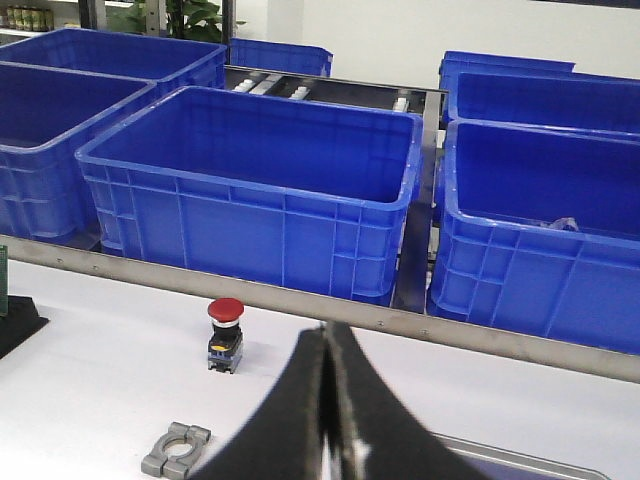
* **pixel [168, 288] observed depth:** 26.9 in.
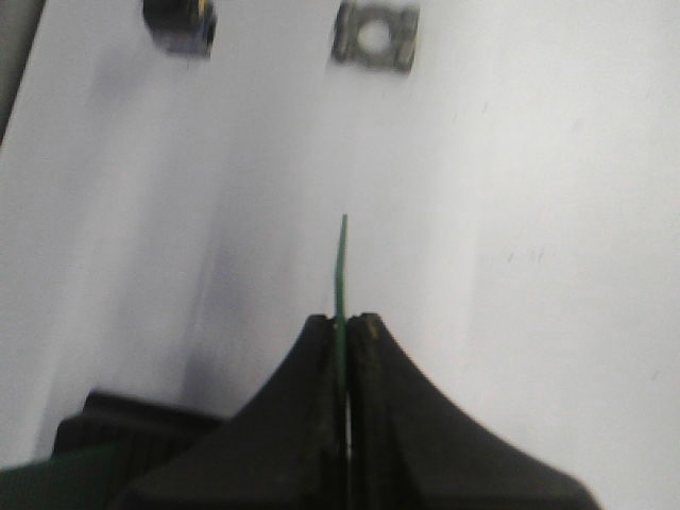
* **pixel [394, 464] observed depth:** 2.6 in.
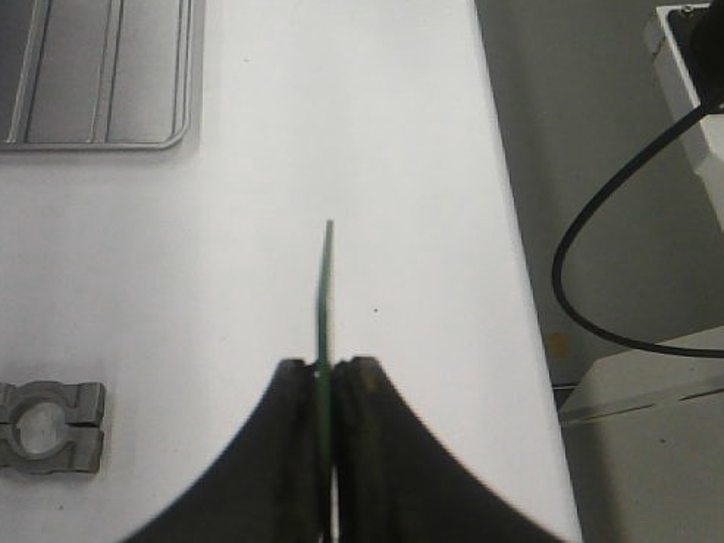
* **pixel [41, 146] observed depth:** 15.1 in.
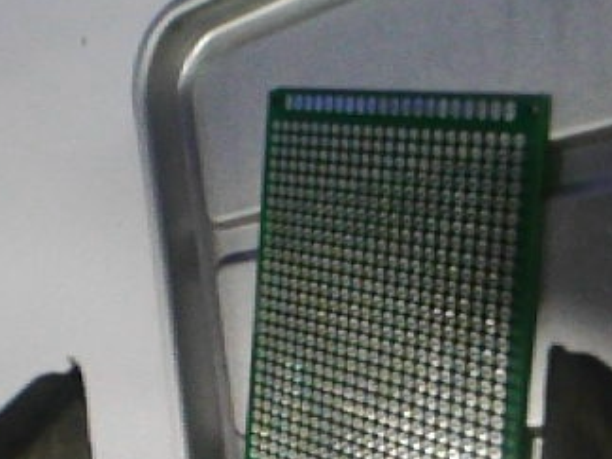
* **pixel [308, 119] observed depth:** 6.9 in.
